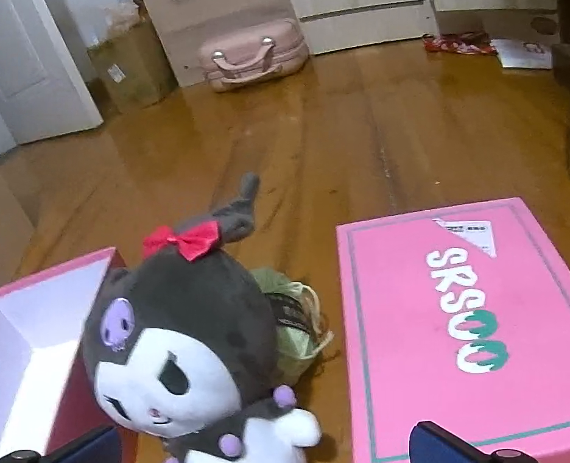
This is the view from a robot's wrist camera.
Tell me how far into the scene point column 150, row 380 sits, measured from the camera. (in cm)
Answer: Its depth is about 25.0 centimeters.
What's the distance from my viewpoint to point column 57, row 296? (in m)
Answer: Close to 0.477 meters.
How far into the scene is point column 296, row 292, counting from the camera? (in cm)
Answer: Close to 38.8 centimeters.
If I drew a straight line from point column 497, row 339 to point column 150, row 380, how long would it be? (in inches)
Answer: Best guess: 9.5 inches.
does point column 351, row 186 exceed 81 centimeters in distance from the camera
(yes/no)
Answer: No
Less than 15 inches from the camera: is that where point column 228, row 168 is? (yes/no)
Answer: No
